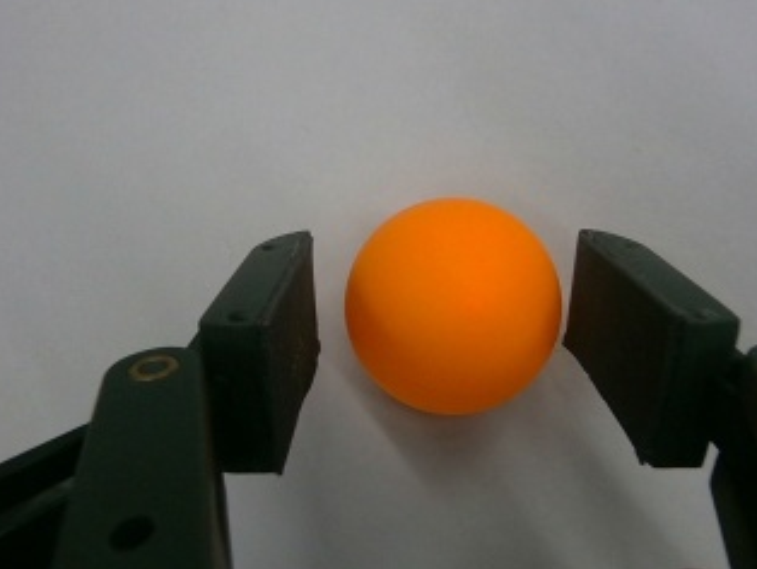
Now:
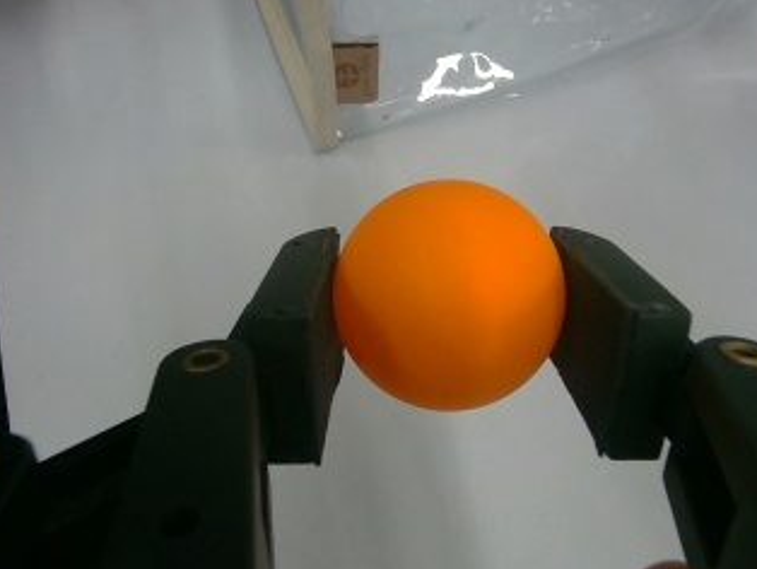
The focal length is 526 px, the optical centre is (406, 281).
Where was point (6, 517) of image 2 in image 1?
on the gripper
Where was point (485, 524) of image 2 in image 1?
out of view
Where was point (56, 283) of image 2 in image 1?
out of view
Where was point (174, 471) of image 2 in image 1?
on the gripper
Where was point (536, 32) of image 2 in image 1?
out of view
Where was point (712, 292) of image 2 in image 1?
out of view
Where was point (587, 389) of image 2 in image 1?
on the gripper
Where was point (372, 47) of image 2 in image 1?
out of view
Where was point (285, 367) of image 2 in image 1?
on the gripper
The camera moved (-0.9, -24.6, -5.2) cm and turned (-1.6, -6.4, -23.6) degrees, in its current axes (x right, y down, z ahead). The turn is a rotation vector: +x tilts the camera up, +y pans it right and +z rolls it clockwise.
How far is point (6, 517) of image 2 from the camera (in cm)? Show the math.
Same point in image 1: it moves with the camera, so can't triangulate
Depth by eye: about 5.2 cm
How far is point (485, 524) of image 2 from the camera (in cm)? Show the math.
Same point in image 1: out of view, so can't triangulate
Depth by eye: about 20.5 cm
